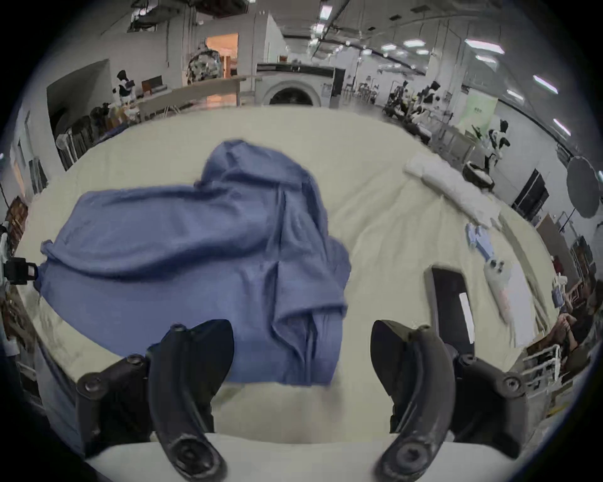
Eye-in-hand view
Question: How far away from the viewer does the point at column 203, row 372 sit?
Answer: about 6.2 cm

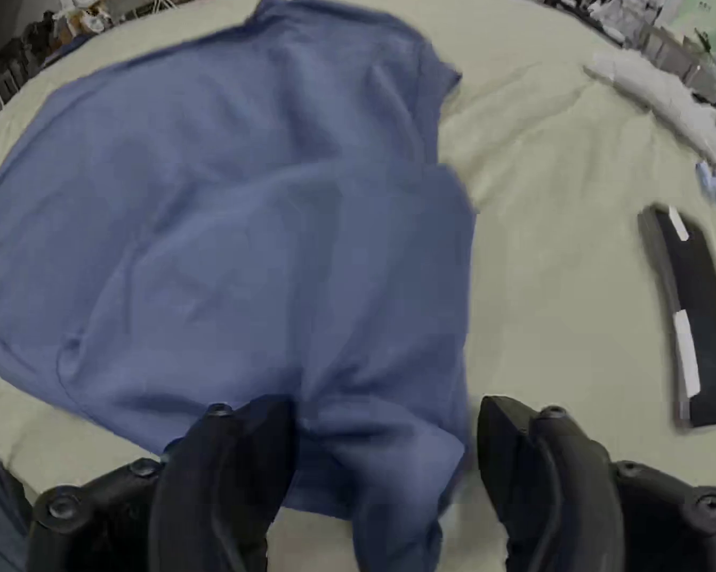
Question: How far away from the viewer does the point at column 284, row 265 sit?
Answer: about 14.7 cm

